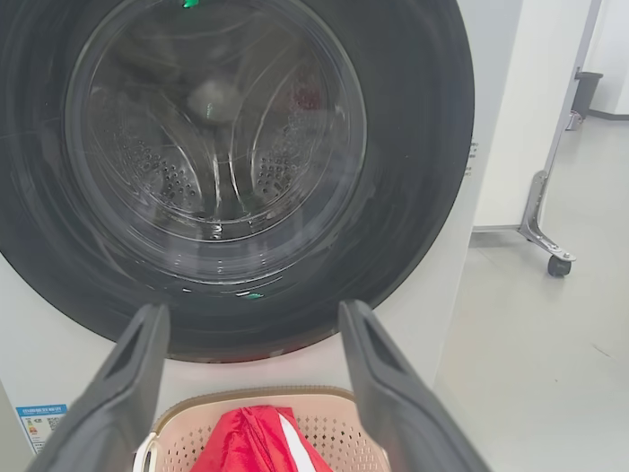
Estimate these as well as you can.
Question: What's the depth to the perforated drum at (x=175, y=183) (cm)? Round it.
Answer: Approximately 49 centimeters.

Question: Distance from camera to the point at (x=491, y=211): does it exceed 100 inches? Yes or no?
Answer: No.

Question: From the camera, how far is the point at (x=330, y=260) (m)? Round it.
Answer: Approximately 0.49 meters.

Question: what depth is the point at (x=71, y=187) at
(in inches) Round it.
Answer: Approximately 17 inches.

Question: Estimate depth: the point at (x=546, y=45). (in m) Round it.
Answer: Approximately 1.13 meters.

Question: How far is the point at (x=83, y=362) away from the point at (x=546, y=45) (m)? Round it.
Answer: Approximately 1.20 meters.

